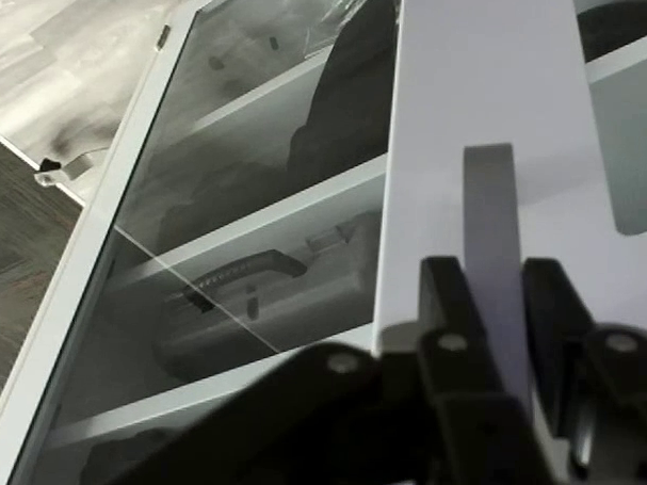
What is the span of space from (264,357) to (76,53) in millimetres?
1030

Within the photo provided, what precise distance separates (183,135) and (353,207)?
43.0 centimetres

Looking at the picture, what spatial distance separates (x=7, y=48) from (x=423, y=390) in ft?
5.452

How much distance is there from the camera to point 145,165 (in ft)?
3.429

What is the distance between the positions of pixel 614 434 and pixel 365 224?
0.664 meters

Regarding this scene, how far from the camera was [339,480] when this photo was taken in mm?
123

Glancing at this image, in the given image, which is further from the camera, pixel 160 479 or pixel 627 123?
pixel 627 123

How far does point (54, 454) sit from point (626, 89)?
0.632 meters

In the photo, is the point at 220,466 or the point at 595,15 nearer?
the point at 220,466

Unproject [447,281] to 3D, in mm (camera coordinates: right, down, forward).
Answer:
(25, 8, 154)

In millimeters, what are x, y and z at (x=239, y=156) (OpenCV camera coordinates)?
(-119, -123, 1111)

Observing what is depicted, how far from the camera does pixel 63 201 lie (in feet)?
6.371

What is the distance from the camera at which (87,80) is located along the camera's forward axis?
1.632 meters

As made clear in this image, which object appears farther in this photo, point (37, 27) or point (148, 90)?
point (37, 27)

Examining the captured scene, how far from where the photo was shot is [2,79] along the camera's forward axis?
5.434 ft

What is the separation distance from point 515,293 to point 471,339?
0.041 meters

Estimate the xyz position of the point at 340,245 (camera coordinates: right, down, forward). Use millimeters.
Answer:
(17, 3, 778)

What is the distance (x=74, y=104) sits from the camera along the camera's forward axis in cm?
168.8

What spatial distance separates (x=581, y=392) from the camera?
12.8cm

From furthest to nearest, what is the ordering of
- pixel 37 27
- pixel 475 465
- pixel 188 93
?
pixel 37 27 → pixel 188 93 → pixel 475 465

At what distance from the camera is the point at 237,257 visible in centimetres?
85.0

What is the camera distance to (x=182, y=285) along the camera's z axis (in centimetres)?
89.4

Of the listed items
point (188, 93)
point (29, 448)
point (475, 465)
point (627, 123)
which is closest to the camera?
point (475, 465)
